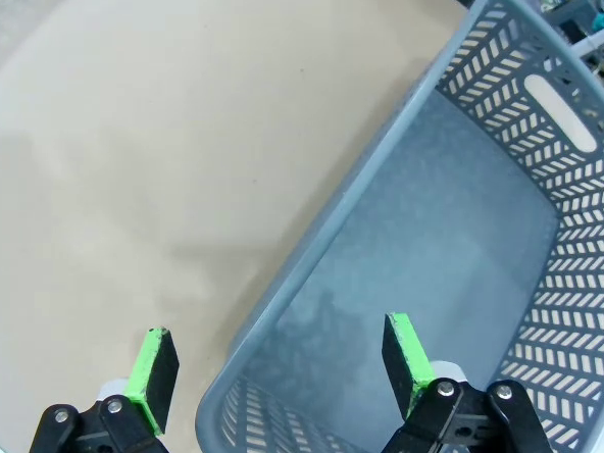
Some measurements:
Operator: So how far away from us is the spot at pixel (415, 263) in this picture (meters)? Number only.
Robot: 0.269
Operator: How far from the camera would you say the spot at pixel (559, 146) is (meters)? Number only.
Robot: 0.251
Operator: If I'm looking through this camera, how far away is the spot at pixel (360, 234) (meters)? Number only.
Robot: 0.263
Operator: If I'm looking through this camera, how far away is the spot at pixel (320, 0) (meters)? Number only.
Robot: 0.291
